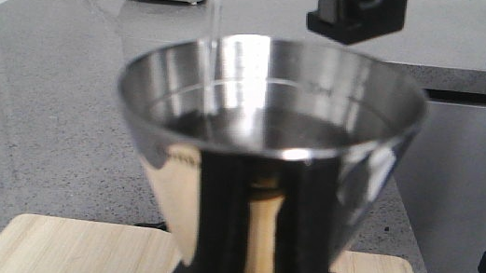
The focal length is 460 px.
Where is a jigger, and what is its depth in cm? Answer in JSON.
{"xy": [268, 155], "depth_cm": 5.4}
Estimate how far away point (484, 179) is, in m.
0.820
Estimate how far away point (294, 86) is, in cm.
10.4
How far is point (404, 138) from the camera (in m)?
0.064
